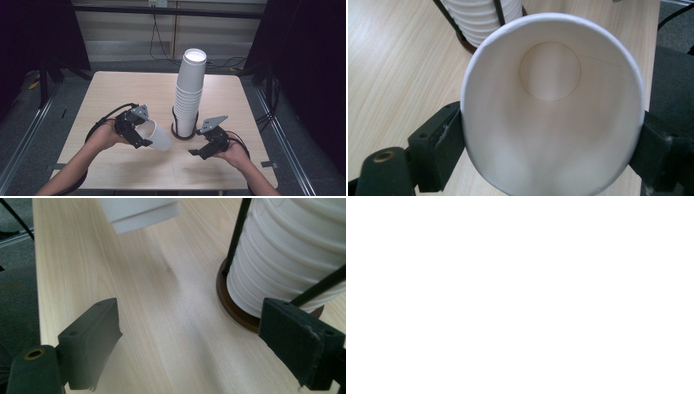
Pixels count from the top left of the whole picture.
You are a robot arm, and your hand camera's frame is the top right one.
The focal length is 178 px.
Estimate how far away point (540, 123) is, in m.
0.124
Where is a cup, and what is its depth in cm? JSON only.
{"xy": [552, 106], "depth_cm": 14.5}
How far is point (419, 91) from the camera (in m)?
0.241
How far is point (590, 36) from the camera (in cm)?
7.4
